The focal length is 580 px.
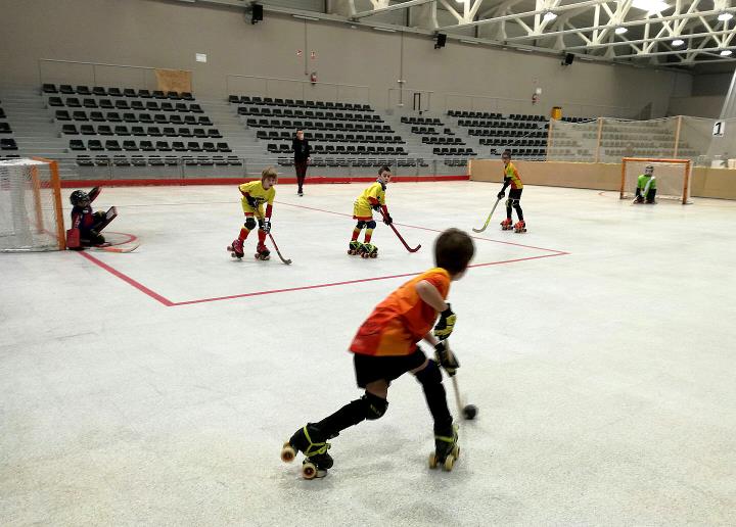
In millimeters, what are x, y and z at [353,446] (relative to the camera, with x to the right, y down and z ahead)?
(-76, 936, 2982)

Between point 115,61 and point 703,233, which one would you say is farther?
point 115,61

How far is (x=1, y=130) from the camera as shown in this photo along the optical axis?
1895 centimetres

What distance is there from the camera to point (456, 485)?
264cm

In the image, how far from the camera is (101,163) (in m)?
19.1

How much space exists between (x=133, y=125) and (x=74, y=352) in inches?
763

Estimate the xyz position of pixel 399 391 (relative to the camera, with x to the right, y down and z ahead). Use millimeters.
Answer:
(195, 803, 3662)

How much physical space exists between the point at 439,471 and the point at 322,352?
1.68 metres

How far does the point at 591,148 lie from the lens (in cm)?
2116

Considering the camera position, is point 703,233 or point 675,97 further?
point 675,97

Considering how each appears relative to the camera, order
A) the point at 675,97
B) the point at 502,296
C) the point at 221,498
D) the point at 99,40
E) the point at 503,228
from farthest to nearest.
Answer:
1. the point at 675,97
2. the point at 99,40
3. the point at 503,228
4. the point at 502,296
5. the point at 221,498

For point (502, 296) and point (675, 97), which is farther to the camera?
point (675, 97)

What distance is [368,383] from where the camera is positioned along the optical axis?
2.57m

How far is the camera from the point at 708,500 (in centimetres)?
253

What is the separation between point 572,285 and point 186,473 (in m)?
5.00

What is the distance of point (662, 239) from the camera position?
1000 cm

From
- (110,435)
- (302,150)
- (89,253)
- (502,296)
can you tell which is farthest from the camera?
(302,150)

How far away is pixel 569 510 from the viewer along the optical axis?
246cm

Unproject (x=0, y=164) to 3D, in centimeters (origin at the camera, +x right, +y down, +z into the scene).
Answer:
(-498, -134, 793)

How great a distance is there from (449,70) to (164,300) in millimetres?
29007

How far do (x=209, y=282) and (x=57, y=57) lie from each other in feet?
64.7

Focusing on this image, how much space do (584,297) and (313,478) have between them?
4.18 metres

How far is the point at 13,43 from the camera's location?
68.1ft
